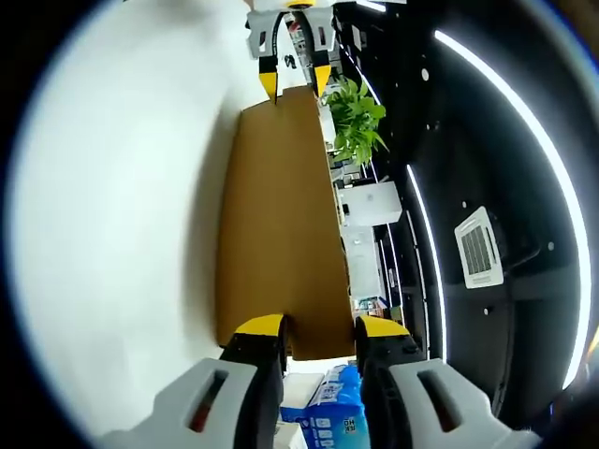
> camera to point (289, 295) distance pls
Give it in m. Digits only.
0.122
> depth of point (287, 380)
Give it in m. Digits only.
0.203
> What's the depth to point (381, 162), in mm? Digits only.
4893
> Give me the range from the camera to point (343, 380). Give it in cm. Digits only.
16.6
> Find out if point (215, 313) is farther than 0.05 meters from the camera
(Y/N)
Y
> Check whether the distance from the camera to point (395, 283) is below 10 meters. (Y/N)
Y
